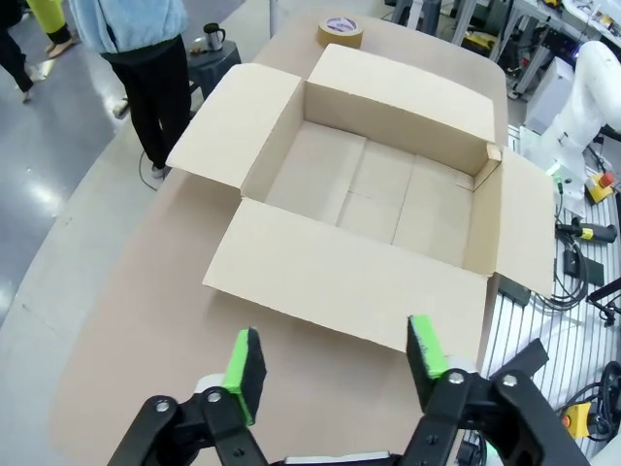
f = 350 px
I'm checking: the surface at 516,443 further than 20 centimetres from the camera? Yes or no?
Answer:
No
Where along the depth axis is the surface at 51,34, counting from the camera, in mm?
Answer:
1831 millimetres
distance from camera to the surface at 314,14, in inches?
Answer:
32.5 inches
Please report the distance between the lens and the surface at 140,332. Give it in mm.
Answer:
465 millimetres
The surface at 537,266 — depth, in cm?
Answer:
43.6 centimetres
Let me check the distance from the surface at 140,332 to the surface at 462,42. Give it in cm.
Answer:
250.9 centimetres
